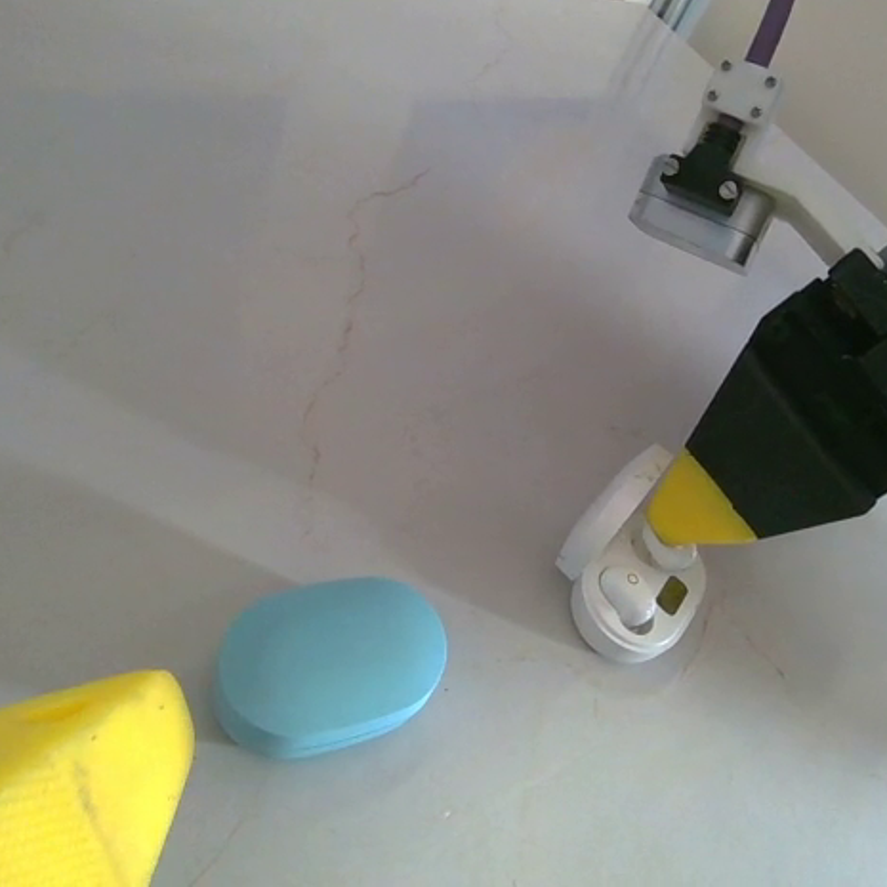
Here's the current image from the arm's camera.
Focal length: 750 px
Cropping away the half of the image with the part of the open white charging case seen at (x=605, y=636), which half would be kept, left or right? Format: JSON
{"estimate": "left"}
Moving sideways at a steady speed, the open white charging case seen at (x=605, y=636) would exit the picture quickest by heading which way, right or left? Format: JSON
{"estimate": "right"}
